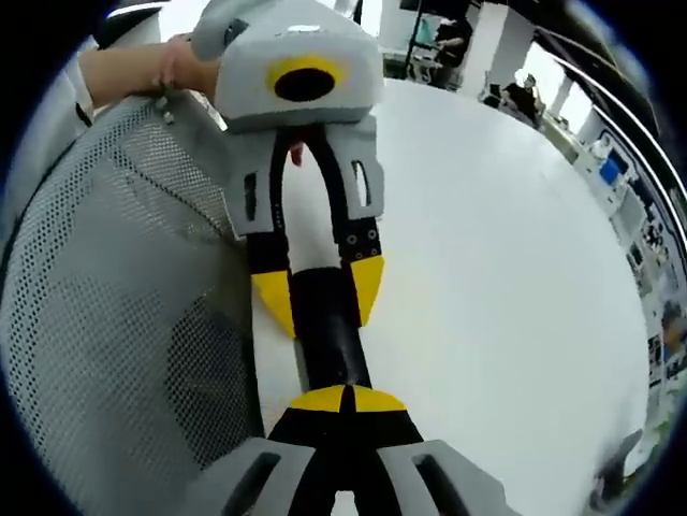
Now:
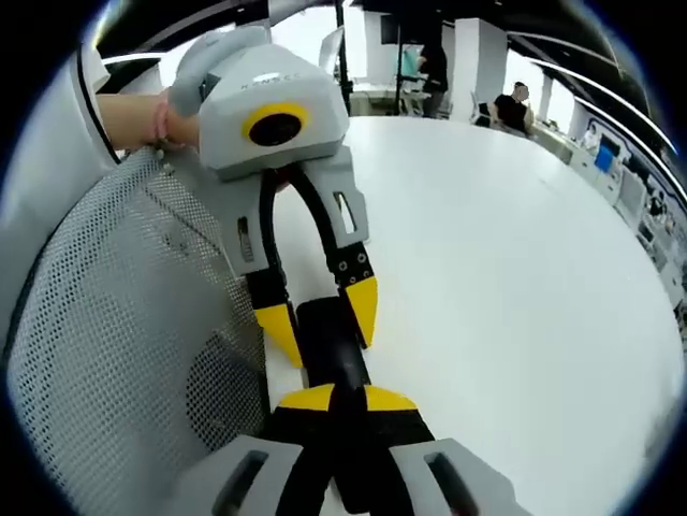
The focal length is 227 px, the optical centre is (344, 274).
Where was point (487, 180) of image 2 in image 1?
[494, 167]
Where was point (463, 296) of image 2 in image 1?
[459, 284]
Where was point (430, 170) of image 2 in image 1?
[440, 146]
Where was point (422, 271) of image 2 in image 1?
[424, 253]
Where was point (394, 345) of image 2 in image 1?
[391, 326]
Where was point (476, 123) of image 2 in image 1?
[484, 101]
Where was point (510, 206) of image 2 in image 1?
[513, 199]
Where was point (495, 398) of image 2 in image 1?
[476, 387]
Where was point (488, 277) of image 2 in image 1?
[485, 269]
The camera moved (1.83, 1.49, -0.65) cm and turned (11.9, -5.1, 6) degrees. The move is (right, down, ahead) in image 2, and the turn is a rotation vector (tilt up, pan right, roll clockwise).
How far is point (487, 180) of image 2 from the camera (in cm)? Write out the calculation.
In image 1: (494, 167)
Lens distortion: too large to triangulate
Depth ≈ 31.0 cm
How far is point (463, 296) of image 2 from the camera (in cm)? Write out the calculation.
In image 1: (459, 284)
Lens distortion: too large to triangulate
Depth ≈ 17.3 cm
